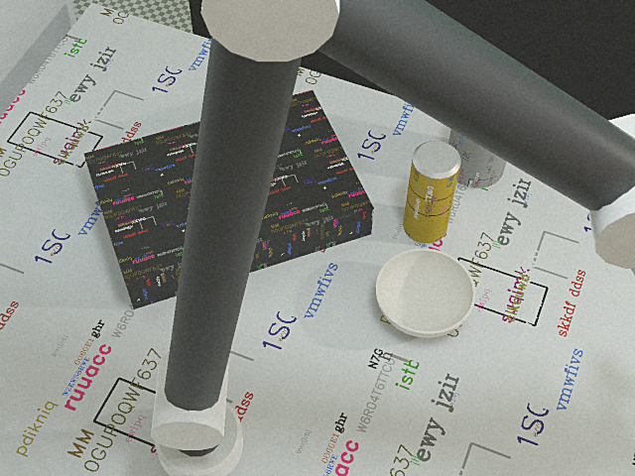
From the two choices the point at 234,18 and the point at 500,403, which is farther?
the point at 500,403

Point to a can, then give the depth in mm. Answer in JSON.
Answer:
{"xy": [431, 191], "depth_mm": 1081}

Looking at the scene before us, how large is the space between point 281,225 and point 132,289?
0.18 m

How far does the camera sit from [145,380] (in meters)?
1.06

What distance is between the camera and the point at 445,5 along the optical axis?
1.52 m

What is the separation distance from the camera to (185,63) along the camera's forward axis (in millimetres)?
1332

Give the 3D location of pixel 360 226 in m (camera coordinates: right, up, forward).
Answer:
(0.051, 0.013, 1.152)

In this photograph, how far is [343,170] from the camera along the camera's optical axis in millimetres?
1161

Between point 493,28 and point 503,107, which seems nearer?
point 503,107

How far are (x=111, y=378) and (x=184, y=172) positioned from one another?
0.26 meters

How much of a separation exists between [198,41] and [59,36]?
0.23 meters

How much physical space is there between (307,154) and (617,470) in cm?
49.4

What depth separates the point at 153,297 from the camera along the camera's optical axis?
3.639 ft

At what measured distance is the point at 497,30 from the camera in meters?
1.52

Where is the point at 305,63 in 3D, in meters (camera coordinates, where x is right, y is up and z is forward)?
(-0.022, 0.309, 1.748)

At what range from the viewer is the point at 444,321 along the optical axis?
110.4 cm

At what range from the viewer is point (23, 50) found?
4.442 ft

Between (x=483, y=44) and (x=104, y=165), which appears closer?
(x=483, y=44)
